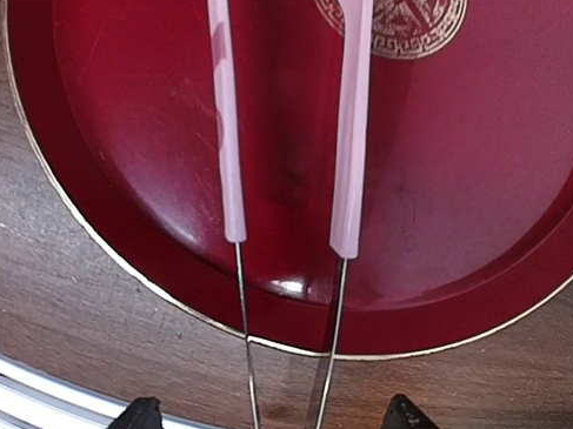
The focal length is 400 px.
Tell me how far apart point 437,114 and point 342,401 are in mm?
140

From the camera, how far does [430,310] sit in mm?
165

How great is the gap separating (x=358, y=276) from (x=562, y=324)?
0.14 m

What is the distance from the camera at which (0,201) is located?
147 mm

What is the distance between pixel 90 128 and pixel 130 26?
43 mm

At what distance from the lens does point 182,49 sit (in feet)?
0.46

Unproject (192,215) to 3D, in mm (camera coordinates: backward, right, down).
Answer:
(-152, -37, 1)

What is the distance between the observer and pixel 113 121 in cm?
14.2

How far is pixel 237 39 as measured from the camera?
0.14 metres

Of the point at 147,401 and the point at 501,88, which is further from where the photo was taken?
the point at 501,88

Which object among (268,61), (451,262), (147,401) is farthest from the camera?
(451,262)

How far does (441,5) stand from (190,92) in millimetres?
110

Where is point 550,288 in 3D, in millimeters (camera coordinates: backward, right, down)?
(-150, 118, 33)

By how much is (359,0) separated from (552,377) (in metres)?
0.23

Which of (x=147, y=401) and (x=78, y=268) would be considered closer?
(x=147, y=401)

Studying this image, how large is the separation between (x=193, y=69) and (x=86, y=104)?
0.04 meters

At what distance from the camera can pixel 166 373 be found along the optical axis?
17.0cm

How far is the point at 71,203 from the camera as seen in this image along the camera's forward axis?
124 mm

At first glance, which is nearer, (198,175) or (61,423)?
(198,175)

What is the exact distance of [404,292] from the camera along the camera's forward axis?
0.550 ft

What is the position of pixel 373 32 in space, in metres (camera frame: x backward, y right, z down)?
(-0.144, 0.035, -0.071)

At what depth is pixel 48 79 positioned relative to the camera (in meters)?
0.13

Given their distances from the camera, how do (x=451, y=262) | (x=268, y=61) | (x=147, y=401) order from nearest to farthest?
(x=147, y=401) < (x=268, y=61) < (x=451, y=262)
